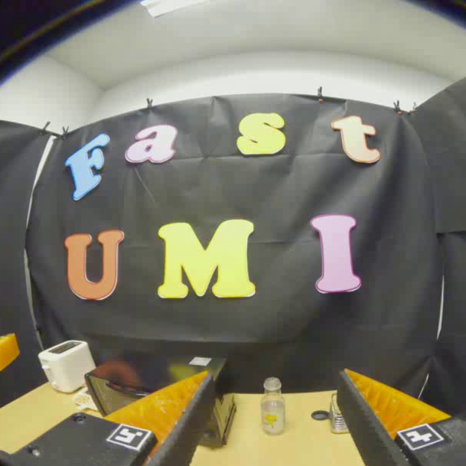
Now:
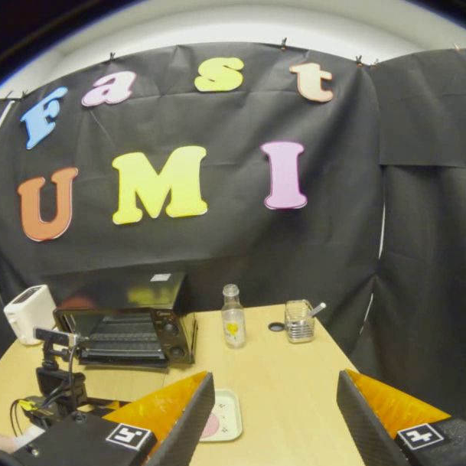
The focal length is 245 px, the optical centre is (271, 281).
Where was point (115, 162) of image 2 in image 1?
[161, 231]
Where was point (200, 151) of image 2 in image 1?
[248, 226]
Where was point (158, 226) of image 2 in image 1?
[204, 304]
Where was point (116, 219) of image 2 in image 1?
[162, 292]
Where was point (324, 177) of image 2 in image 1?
[377, 253]
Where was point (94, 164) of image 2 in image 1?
[140, 230]
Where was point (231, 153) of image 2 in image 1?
[279, 228]
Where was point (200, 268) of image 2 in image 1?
[245, 352]
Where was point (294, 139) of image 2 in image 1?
[345, 211]
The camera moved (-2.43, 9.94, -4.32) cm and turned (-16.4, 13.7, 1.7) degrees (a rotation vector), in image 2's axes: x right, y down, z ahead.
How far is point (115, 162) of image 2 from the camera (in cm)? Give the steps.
Match in image 1: (161, 231)
Lens distortion: too large to triangulate
Depth ≈ 71.5 cm
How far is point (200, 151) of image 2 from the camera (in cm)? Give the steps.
Match in image 1: (248, 226)
Lens distortion: too large to triangulate
Depth ≈ 79.8 cm
